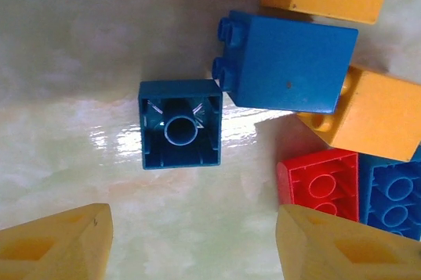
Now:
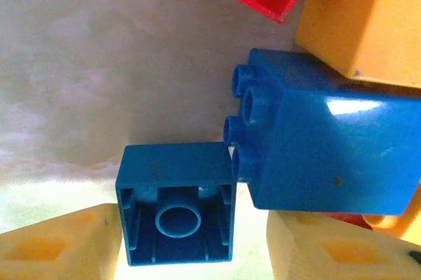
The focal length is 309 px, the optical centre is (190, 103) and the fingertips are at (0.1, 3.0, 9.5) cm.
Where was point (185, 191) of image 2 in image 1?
[186, 108]
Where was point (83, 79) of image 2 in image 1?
[111, 31]
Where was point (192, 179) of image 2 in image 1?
[191, 93]
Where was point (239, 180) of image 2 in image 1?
[224, 89]
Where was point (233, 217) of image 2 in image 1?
[220, 124]
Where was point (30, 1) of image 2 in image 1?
out of view
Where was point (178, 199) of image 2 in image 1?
[180, 112]
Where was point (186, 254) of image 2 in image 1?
[186, 160]
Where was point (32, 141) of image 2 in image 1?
[67, 81]
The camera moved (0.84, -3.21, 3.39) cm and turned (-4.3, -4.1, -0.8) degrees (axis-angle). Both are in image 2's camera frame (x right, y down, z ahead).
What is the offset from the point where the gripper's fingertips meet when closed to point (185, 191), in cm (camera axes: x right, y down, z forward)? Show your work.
Same point in image 1: (186, 108)
Lens distortion: small
With the camera's turn undone = (186, 108) rotated by (4.3, 4.1, 0.8) degrees = (208, 85)
Disparity in y = 85 − 191 = -106 px
Pixels from centre = 85 − 103 = -18 px
Depth = (focal length × move down − pixels from centre × move ahead) / disparity = (309 × (-3.21) − (-18) × 3.39) / (-106) = (-991.89 − (-61.02)) / (-106) = -930.87 / (-106) = 8.8 cm
Right of the camera = (x − centre x) × depth / focal length = (185 − 190) × 8.8 / 309 = -0.1 cm
Down from the camera = (y − centre y) × depth / focal length = (191 − 103) × 8.8 / 309 = 2.5 cm
Offset = (right, down, depth) − fingertips = (-0.1, 2.5, 8.8) − (0.1, 3.0, 9.5) = (-0.2, -0.5, -0.7) cm
Between the fingers? yes
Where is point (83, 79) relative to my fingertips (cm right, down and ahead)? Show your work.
Same point in image 1: (111, 31)
Lens distortion: small
With the camera's turn undone = (111, 31) rotated by (4.3, 4.1, 0.8) degrees = (134, 6)
Disparity in y = 6 − 79 = -73 px
Pixels from centre = 6 − 103 = -97 px
Depth = (focal length × move down − pixels from centre × move ahead) / disparity = (309 × (-3.21) − (-97) × 3.39) / (-73) = (-991.89 − (-328.83)) / (-73) = -663.06 / (-73) = 9.1 cm
Right of the camera = (x − centre x) × depth / focal length = (83 − 190) × 9.1 / 309 = -3.2 cm
Down from the camera = (y − centre y) × depth / focal length = (79 − 103) × 9.1 / 309 = -0.7 cm
Offset = (right, down, depth) − fingertips = (-3.2, -0.7, 9.1) − (0.1, 3.0, 9.5) = (-3.3, -3.7, -0.4) cm
Between the fingers? no
